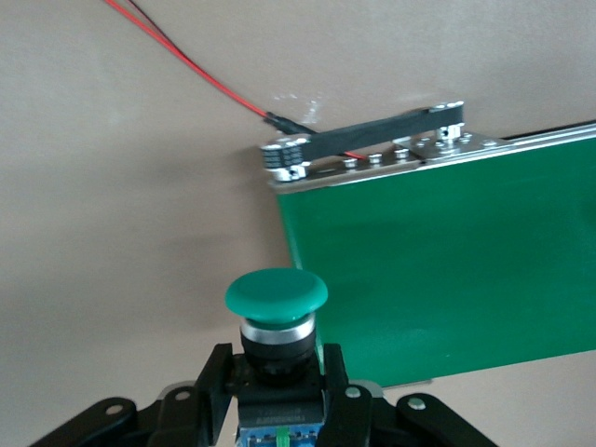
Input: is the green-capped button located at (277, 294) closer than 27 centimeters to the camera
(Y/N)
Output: Y.
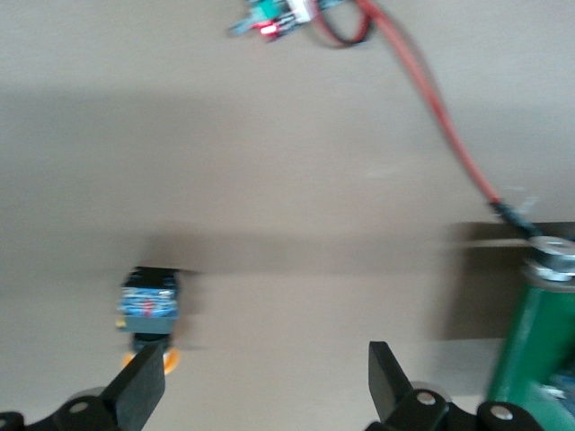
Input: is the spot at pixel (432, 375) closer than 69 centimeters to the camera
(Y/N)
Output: Y.
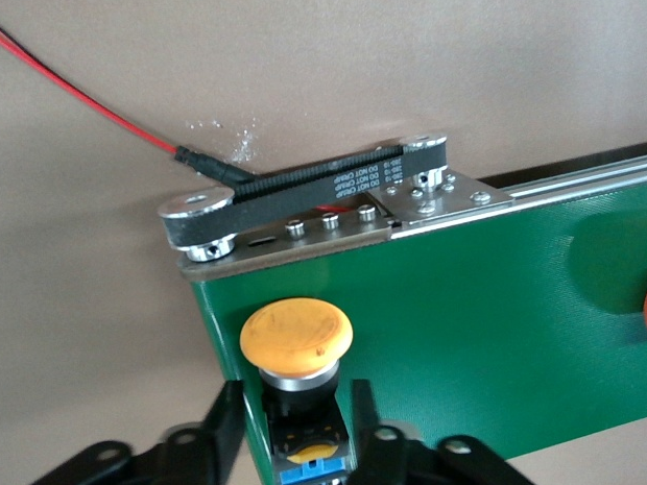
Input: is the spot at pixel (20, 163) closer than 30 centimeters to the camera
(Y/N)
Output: Y.
